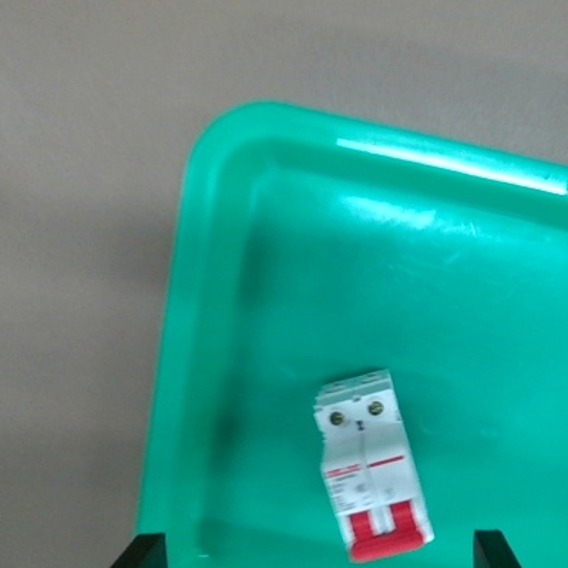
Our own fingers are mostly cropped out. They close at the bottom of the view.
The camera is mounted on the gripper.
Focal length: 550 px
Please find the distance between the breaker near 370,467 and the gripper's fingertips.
about 6.4 cm
